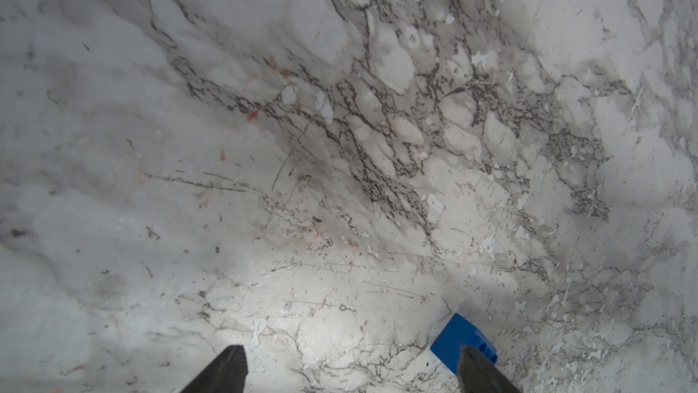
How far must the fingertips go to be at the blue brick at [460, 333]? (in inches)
Something like 4.9 inches.
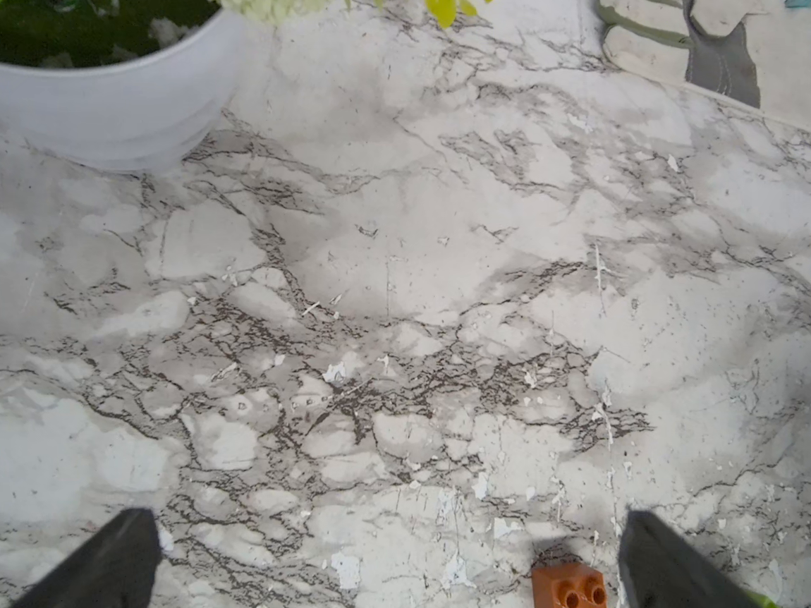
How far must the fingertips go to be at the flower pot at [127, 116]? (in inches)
Something like 6.0 inches.
